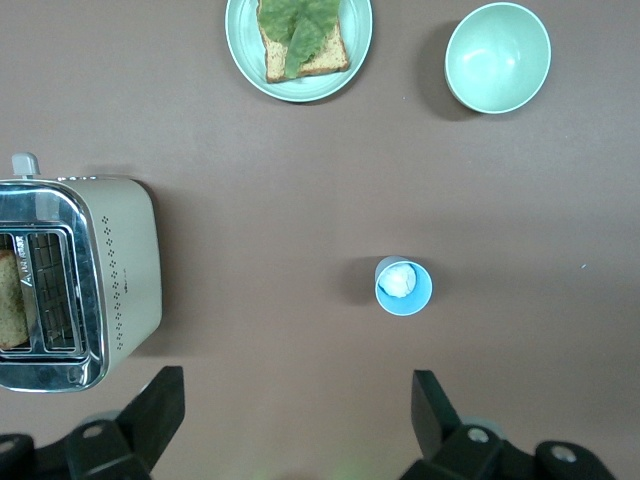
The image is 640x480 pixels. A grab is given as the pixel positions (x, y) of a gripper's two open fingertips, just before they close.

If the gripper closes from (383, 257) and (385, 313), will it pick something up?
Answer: Yes

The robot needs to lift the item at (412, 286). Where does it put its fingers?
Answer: [[372, 296], [424, 264]]

